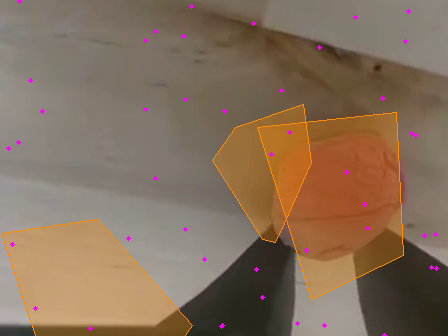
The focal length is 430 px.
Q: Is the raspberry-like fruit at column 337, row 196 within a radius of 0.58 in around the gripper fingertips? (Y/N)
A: N
